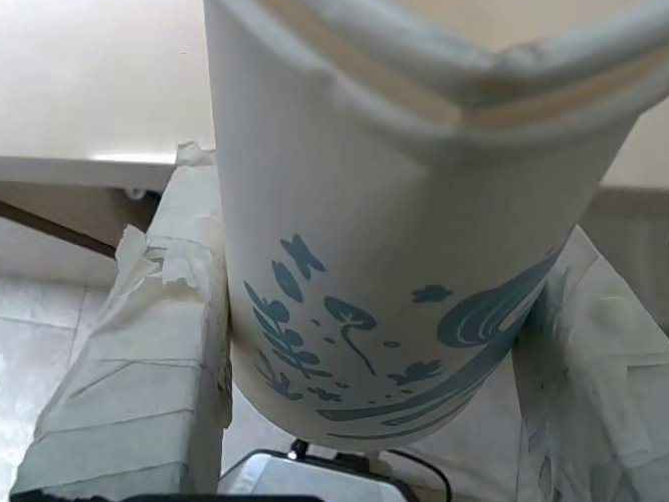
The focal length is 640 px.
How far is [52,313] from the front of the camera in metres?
1.472

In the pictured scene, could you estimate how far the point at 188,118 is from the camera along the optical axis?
442 mm

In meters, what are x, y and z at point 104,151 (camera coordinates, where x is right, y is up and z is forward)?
(-0.167, 0.072, 0.457)

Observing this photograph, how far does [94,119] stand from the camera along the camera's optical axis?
469 mm

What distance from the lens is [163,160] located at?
0.437m

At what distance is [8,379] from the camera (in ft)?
4.839

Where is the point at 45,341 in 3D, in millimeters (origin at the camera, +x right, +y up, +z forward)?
(-666, -206, 1465)

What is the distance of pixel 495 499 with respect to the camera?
1161 mm

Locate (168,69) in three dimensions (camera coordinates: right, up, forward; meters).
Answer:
(-0.121, 0.133, 0.460)

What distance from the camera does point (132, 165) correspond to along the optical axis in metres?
0.447

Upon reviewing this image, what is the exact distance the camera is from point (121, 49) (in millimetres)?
480

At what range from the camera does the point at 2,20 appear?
0.534 metres
